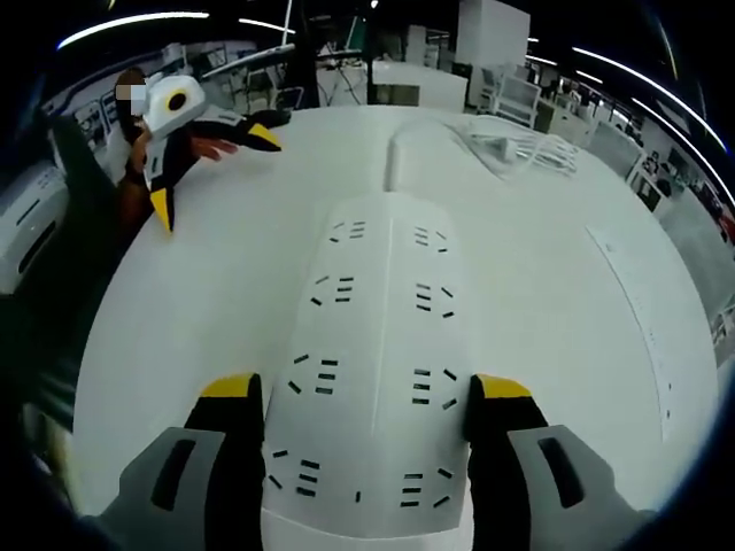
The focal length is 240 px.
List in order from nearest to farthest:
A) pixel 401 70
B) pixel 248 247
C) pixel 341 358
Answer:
pixel 341 358
pixel 248 247
pixel 401 70

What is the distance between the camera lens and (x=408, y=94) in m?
1.484

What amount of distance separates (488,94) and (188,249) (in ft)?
13.559

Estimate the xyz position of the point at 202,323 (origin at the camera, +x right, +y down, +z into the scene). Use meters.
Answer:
(-0.115, 0.035, 0.141)

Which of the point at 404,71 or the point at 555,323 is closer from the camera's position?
the point at 555,323

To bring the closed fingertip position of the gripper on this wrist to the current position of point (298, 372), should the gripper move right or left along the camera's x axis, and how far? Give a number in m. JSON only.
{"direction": "left", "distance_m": 0.040}

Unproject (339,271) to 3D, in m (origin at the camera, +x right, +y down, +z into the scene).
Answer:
(-0.014, -0.001, 0.128)

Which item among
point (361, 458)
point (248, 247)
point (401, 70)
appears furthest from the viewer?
point (401, 70)

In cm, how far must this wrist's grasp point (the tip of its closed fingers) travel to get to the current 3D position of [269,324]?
7.7

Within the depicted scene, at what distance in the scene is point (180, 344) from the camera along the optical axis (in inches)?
5.08

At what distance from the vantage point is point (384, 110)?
0.445m

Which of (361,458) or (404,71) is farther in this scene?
(404,71)

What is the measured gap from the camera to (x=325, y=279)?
128 mm

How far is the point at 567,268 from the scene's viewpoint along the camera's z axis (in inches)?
6.59

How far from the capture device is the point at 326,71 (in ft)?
4.262

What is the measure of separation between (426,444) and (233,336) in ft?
0.416

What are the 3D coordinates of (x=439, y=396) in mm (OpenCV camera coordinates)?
(30, 50, 87)

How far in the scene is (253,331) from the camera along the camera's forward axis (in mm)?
139

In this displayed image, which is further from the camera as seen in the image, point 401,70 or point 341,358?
point 401,70

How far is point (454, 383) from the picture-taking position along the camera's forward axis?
9.1cm

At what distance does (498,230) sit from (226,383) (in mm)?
230

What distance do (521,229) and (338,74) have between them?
183.3 centimetres

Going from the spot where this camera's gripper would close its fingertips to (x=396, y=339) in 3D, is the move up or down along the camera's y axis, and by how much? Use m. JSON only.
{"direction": "up", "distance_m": 0.027}

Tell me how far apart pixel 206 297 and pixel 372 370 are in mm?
139

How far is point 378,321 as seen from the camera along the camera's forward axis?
10.5cm

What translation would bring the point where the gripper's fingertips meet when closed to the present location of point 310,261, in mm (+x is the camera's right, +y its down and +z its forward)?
(-52, -64, 47)

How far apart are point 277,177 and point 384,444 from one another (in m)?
0.278
